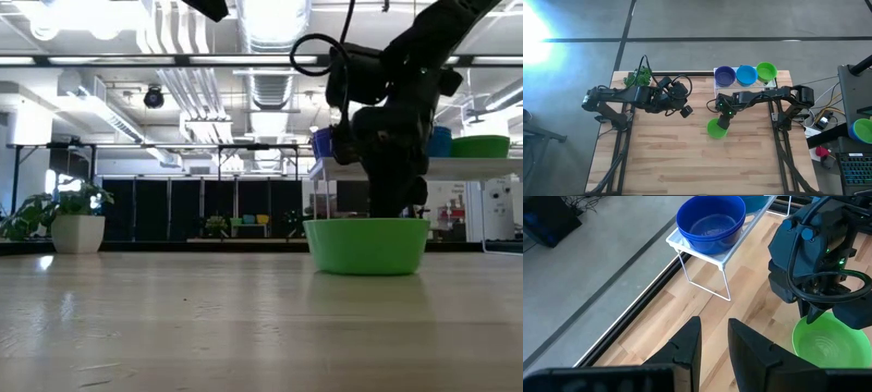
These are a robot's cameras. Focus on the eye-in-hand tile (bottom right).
Please compare point 585,211 and the purple bowl at 711,218 and say which is nearer to the camera.
Answer: the purple bowl at 711,218
What is the depth value of the green bowl at 829,341 in centimeters?
Answer: 37.8 cm
Estimate the distance between the camera and point 586,346. (in centimeters)
Answer: 147.9 cm
